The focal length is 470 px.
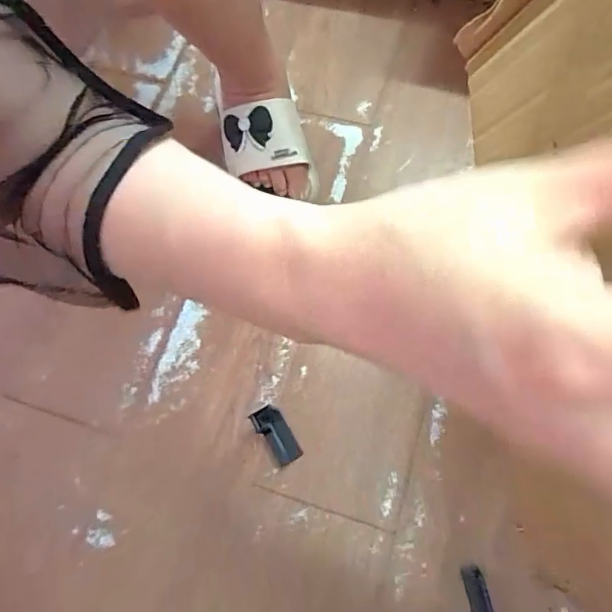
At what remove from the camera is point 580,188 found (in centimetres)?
10.6

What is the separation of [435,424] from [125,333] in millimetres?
365

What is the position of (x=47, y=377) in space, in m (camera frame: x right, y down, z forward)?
(-0.292, 0.078, 0.571)

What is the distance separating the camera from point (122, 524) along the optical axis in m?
0.516

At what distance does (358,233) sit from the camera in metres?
0.131

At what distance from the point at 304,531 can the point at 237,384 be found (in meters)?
0.164

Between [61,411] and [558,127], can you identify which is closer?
[558,127]

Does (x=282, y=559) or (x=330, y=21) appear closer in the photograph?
(x=282, y=559)

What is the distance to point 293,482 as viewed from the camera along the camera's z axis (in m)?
0.502

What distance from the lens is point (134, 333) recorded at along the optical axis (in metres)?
0.571

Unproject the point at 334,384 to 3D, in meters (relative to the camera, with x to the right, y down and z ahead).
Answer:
(0.033, 0.086, 0.528)

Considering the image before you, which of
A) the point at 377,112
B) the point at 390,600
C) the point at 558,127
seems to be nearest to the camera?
the point at 558,127

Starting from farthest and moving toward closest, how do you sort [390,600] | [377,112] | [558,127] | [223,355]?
1. [377,112]
2. [223,355]
3. [390,600]
4. [558,127]

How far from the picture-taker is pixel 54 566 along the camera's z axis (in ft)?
1.694

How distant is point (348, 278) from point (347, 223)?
18 mm

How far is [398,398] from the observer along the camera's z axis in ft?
1.679

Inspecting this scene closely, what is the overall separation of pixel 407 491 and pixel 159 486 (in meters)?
0.257

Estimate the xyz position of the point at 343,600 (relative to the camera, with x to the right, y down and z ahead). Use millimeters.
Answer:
(37, 274, 465)

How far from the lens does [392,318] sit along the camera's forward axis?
0.123 m

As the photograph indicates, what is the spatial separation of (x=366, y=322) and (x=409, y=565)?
1.378 ft

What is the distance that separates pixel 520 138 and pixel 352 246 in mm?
174

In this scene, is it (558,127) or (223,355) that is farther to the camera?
(223,355)

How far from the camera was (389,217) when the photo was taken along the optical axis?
0.409 ft
